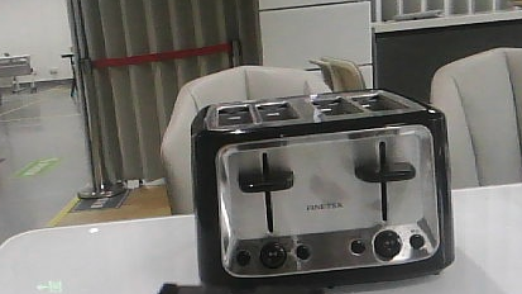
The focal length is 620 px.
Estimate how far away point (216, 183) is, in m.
0.59
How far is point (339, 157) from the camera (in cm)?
58.5
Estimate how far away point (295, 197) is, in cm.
59.3
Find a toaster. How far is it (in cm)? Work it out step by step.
Position in the image: (322, 189)
Edges: (195, 198), (447, 181)
Apparent size = √((447 - 195)² + (198 - 181)²) = 253 px
Actual size ≈ 24.4 cm
Distance = focal length × actual size / apparent size = 620 × 24.4 / 253 = 59.8 cm
